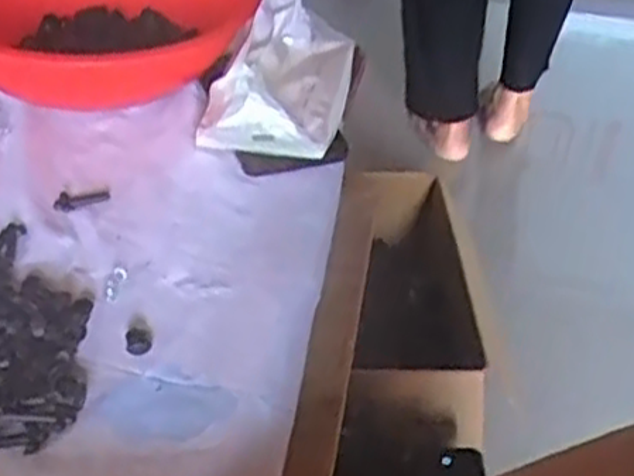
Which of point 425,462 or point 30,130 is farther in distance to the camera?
point 425,462

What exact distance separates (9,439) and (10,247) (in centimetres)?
14.4

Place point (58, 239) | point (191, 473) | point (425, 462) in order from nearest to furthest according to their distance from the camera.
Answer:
point (191, 473)
point (58, 239)
point (425, 462)

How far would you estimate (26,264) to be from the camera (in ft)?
1.731

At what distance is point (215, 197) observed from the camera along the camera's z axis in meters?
0.582

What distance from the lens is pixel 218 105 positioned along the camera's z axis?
23.38 inches

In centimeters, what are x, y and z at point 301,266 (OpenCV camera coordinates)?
(-0.9, 1.6, 52.8)

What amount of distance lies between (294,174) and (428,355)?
0.533 m

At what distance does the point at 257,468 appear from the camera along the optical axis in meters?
0.422

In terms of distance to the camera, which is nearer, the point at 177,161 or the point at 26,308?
the point at 26,308

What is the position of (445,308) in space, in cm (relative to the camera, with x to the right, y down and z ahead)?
(14.4, 7.9, 104.3)

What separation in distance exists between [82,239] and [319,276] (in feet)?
0.479

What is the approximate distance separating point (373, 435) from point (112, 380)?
0.415 meters

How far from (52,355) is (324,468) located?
15.0 cm

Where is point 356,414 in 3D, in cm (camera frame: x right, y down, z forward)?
(3.6, 16.1, 84.4)

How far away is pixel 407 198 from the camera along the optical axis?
115.4cm

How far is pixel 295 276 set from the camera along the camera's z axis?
52.0 cm

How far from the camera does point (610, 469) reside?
1.178 feet

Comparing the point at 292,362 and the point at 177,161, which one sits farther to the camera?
the point at 177,161

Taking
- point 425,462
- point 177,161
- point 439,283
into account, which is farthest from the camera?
point 439,283

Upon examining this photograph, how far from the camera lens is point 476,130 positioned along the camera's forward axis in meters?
1.389

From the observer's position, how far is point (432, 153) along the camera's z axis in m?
1.459

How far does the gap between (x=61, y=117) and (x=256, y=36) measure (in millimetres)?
148
